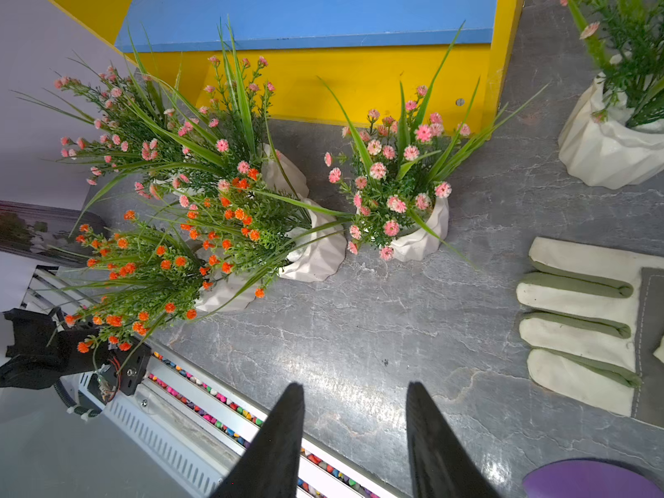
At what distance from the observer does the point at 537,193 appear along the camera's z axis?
280mm

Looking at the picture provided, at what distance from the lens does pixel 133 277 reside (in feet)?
0.919

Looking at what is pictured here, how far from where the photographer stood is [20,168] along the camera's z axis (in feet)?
1.885

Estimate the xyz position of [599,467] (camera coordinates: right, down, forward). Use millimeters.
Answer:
(227, 173, 224)

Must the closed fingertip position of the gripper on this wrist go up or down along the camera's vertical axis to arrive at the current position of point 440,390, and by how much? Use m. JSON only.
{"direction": "down", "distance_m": 0.090}

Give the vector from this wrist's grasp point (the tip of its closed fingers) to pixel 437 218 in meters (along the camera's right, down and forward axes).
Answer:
(0.087, -0.073, 0.146)

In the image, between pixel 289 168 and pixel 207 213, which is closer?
pixel 207 213

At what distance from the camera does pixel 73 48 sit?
57.7cm

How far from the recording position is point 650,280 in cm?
22.6

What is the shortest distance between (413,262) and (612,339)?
18.6 centimetres

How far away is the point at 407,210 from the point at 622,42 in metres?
0.185

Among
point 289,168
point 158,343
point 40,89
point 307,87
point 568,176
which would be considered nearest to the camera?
point 568,176

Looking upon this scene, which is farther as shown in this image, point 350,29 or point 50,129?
point 50,129

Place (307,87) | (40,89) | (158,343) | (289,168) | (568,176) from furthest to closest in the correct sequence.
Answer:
1. (40,89)
2. (158,343)
3. (307,87)
4. (289,168)
5. (568,176)

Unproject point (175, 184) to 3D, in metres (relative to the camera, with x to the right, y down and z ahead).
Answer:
(-0.140, -0.055, 0.262)

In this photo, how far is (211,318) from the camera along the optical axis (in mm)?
429

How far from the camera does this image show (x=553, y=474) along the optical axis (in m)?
0.237

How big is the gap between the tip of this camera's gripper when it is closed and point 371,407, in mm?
250

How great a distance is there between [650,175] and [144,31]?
581mm

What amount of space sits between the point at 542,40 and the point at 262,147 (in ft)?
1.145

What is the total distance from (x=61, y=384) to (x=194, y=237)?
446 millimetres

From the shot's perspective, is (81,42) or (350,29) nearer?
(350,29)

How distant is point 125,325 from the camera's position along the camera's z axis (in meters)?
0.269

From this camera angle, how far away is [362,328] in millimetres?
334

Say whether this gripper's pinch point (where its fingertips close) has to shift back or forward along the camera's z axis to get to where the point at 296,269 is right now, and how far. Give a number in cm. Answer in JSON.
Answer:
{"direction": "forward", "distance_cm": 20.3}

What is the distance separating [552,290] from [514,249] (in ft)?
0.163

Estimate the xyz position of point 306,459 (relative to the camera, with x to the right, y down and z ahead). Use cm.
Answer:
(-2.9, 23.0, 33.6)
